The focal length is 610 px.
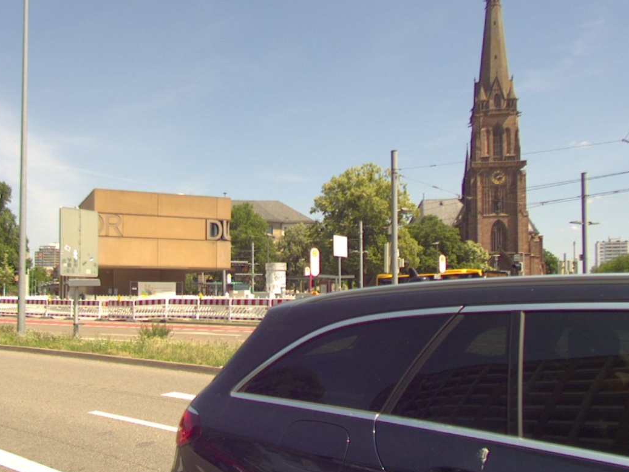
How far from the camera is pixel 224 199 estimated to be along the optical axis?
40.4 m

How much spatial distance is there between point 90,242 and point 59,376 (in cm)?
582

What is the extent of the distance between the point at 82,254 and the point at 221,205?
26120mm

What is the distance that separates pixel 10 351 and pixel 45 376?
4.09m

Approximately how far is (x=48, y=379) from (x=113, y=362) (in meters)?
1.83

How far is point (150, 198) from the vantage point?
37.9 m

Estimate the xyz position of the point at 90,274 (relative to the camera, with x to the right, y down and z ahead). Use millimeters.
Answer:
(-5651, 898, 14465)

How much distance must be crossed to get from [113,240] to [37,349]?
2491 centimetres

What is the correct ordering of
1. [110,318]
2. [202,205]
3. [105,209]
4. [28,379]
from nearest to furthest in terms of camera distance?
[28,379] → [110,318] → [105,209] → [202,205]

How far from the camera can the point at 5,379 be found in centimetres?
906

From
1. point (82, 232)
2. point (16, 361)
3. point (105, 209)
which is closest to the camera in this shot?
point (16, 361)

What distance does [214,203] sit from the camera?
40021 millimetres

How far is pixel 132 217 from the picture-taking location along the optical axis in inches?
1465

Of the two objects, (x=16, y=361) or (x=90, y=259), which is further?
(x=90, y=259)

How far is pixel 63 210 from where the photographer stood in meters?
13.8

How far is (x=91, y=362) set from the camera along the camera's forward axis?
1108 centimetres

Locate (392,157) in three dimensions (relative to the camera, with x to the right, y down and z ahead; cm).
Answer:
(303, -318, 2617)

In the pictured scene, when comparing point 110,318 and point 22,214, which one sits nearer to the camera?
point 22,214

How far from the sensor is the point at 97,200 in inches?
1425

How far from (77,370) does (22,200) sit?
7168mm

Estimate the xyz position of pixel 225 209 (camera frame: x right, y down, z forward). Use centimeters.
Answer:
(-622, -177, 4041)

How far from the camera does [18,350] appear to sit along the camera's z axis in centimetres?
1264

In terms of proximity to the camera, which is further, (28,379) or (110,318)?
(110,318)
